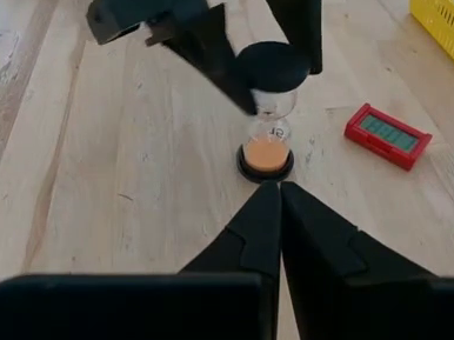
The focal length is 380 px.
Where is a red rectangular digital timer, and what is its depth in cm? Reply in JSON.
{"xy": [375, 130], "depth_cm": 32.6}
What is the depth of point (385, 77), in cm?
39.5
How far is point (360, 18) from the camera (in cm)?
47.6
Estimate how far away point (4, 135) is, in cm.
33.0
